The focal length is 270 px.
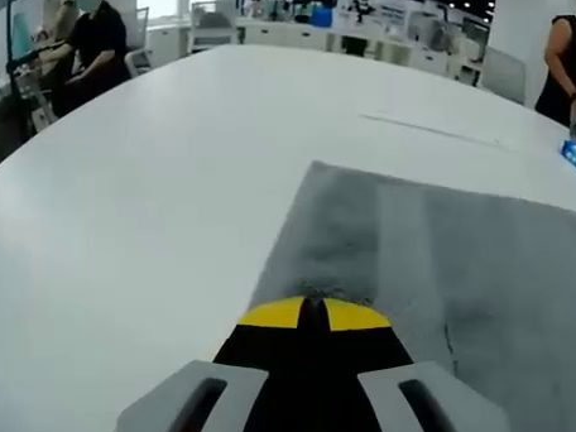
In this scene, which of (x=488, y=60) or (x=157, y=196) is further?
(x=488, y=60)

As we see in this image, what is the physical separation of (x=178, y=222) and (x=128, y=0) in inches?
170.15

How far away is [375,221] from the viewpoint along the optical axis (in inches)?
7.43

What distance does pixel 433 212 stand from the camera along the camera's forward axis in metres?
0.198

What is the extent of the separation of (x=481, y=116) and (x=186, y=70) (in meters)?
0.683

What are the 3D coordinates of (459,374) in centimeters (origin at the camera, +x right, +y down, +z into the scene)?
(8.5, 8.6, 10.0)

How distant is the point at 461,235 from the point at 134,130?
0.363 meters

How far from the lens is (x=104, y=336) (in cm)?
10.7

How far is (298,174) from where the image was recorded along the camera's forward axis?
226mm

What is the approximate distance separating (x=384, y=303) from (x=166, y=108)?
1.194ft

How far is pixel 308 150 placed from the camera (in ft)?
0.845

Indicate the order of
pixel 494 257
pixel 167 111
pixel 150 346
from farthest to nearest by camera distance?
pixel 167 111 > pixel 494 257 > pixel 150 346

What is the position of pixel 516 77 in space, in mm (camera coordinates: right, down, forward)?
(1828, -1062, 1339)

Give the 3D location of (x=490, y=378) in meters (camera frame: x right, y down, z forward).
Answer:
(0.105, 0.093, 0.093)

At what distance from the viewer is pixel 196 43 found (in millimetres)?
2055

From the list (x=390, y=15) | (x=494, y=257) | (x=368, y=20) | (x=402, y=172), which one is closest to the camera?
(x=494, y=257)

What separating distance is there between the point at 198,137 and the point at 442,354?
286 millimetres

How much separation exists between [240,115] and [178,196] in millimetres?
167

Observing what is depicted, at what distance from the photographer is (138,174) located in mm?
213

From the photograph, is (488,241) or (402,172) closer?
(488,241)

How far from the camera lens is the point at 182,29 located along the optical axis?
2048mm

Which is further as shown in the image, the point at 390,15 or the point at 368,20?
the point at 390,15

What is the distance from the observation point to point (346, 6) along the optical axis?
3917 millimetres
